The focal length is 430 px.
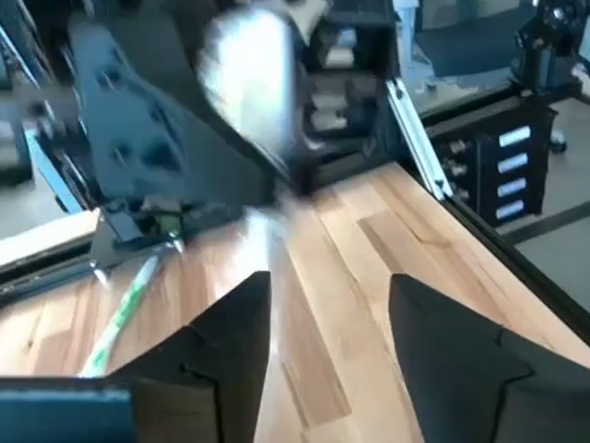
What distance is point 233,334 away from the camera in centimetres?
7.1

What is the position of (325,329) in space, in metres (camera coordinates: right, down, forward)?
(0.028, 0.099, 0.389)

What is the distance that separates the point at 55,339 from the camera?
467 millimetres

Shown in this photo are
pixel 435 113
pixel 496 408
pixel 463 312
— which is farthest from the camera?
pixel 435 113

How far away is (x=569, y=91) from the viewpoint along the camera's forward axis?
553 mm

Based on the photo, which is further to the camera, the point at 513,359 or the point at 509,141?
the point at 509,141

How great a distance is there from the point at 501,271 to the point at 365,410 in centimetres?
17.8

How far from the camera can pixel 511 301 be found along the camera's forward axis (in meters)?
0.362

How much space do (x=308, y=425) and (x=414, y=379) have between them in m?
0.264

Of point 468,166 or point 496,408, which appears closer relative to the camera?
point 496,408

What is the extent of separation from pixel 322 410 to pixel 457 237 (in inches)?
8.82

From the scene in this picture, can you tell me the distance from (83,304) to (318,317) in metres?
0.294

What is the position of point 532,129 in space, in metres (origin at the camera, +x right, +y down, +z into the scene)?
(0.305, -0.118, 0.544)

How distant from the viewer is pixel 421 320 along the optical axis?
0.084 metres

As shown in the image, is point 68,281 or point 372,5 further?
point 68,281

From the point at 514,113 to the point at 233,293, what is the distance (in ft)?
1.775

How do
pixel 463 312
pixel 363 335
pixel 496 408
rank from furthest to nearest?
1. pixel 363 335
2. pixel 463 312
3. pixel 496 408

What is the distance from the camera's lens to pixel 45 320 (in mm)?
500

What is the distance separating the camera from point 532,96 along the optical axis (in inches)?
20.93

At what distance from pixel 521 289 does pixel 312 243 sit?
219 mm

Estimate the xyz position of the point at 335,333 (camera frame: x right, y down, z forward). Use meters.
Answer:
(0.037, 0.101, 0.384)

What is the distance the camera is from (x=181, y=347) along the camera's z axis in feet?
0.221

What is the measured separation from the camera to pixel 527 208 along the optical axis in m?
0.602
